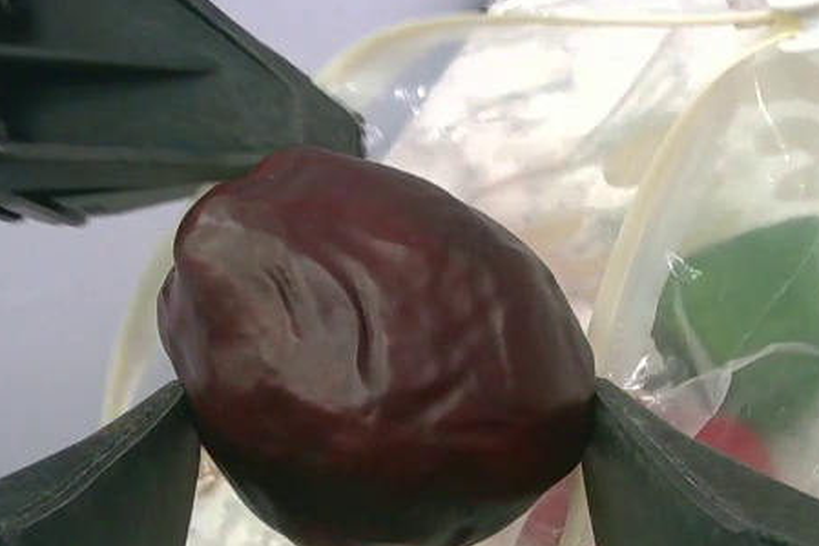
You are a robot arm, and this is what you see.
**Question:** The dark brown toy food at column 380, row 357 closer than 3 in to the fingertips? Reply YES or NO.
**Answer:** YES

